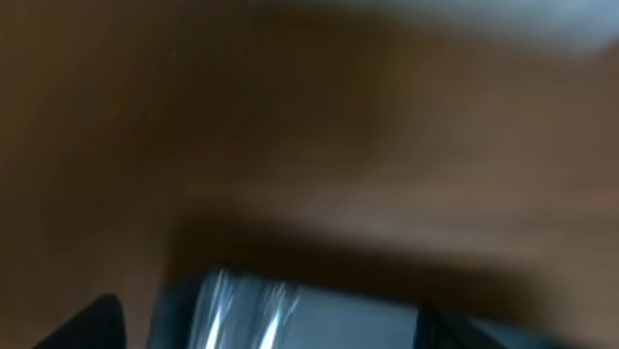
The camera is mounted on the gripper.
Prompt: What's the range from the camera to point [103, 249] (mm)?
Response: Around 264 mm.

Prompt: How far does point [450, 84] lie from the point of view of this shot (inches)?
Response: Around 10.9 in.

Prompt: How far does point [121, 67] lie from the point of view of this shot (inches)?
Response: Around 10.6 in.

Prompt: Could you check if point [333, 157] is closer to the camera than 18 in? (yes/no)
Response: Yes.

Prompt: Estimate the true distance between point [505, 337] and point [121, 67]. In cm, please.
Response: Around 24.5 cm.

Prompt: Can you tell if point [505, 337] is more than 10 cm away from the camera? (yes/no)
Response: Yes.

